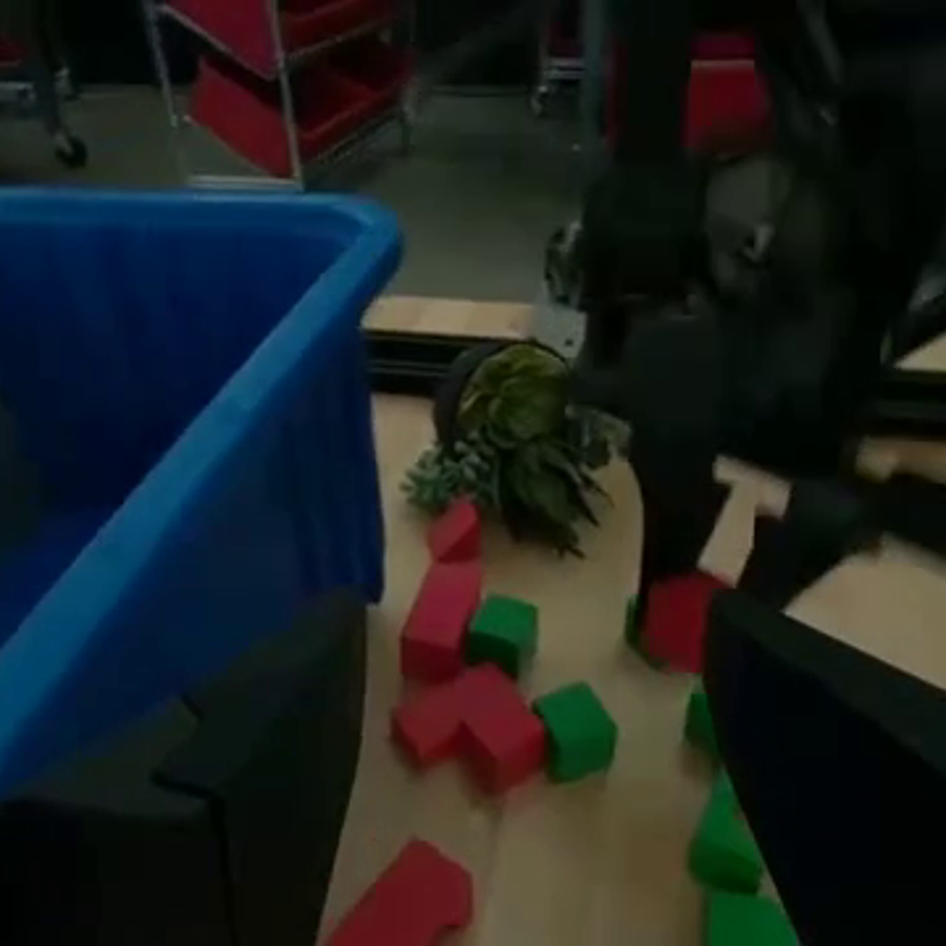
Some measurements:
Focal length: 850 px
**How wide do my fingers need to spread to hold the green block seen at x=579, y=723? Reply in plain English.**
It measures about 0.030 metres.

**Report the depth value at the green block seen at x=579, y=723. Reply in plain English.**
The depth is 0.394 metres.

